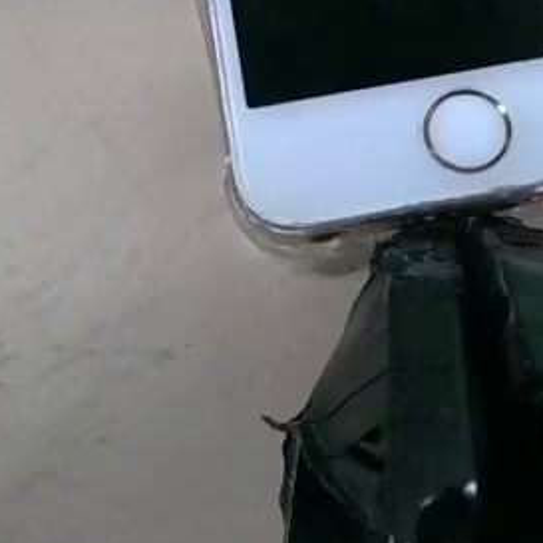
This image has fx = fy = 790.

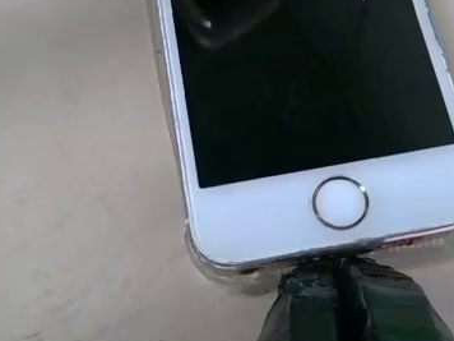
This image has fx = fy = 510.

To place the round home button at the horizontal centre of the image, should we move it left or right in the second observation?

Left.

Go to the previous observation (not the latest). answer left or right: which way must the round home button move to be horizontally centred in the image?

Left.

